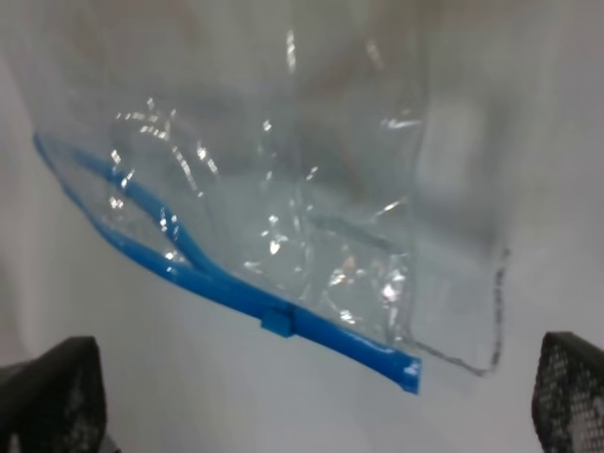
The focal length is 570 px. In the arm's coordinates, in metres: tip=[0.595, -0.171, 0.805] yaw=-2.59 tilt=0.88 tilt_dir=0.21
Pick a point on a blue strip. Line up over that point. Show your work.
Blue strip: at (374, 356)
Where the gripper would land: (485, 309)
Offset right in the picture ≈ -0.037 m
Offset up in the picture ≈ -0.024 m
Picture right, in the arm's axes = (cos(yaw), sin(yaw)) = (cos(-2.59), sin(-2.59)) = (-0.852, -0.524)
Picture up, in the arm's axes = (-sin(yaw), cos(yaw)) = (0.524, -0.852)
Move = offset right × picture right + offset up × picture up = -0.037 × (-0.852, -0.524) + (-0.024) × (0.524, -0.852) = (0.019, 0.040) m
New position = tip + move = (0.595, -0.171) + (0.019, 0.040) = (0.614, -0.131) m
Distance to move = √(0.019² + 0.040²) = 0.044 m
Lined up already (within 0.02 m)? 0.044 ≥ 0.02, so no
